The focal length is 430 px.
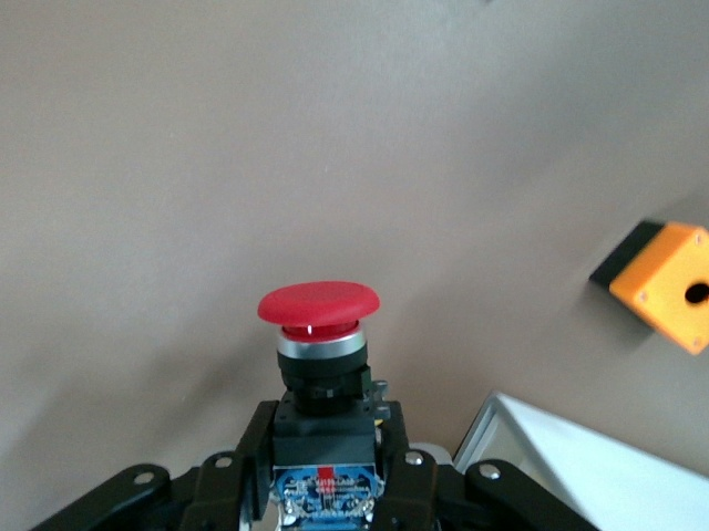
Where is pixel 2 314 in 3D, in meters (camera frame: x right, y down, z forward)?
(-0.325, 0.044, 0.389)

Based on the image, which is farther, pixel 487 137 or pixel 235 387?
pixel 235 387

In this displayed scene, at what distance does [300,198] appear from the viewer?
1.220 ft

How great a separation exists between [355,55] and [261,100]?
0.275 feet

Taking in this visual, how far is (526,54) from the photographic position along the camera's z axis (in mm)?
347

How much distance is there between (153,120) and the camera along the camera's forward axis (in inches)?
13.90

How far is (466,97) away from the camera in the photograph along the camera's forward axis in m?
0.355

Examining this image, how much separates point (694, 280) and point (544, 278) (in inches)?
4.32

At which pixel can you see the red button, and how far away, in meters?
(319, 303), 0.139 meters

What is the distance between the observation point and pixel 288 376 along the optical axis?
0.143 metres

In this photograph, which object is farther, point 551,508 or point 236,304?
point 236,304

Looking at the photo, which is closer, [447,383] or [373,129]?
[373,129]

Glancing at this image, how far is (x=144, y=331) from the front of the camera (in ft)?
1.301

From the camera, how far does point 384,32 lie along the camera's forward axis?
1.120ft

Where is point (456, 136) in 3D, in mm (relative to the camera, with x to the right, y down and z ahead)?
(85, -111, 362)

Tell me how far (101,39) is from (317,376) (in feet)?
1.151

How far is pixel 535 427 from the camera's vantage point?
0.370 m

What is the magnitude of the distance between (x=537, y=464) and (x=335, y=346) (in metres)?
0.262

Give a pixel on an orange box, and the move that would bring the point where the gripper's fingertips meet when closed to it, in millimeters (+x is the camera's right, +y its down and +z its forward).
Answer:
[665, 283], offset (251, -47, 167)
